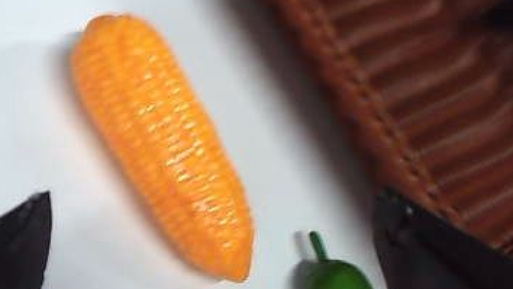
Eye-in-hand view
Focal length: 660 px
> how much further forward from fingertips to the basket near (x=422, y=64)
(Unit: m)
0.307 m.
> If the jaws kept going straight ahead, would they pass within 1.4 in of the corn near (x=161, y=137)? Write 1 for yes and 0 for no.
0
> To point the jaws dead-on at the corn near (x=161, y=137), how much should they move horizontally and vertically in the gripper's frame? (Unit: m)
0.024 m to the left / 0.053 m down.
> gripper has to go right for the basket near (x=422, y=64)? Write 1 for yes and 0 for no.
1
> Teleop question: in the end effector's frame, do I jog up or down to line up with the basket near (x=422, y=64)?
Down.
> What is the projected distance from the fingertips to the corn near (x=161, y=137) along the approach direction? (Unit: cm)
15.4 cm.
